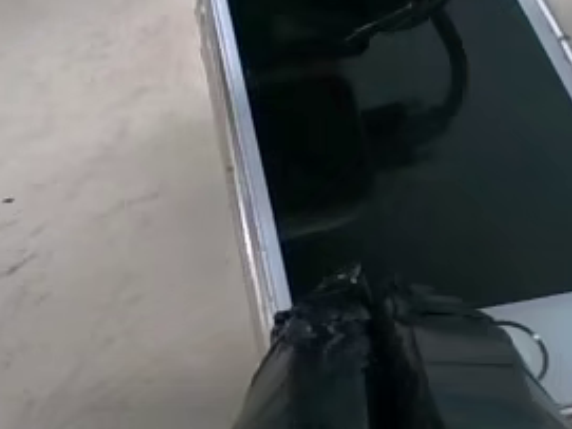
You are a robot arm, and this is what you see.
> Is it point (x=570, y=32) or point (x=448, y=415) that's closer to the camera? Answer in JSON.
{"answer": "point (x=448, y=415)"}
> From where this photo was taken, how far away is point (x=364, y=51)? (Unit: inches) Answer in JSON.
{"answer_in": 5.6}
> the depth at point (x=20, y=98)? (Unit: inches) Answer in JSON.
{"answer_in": 6.4}
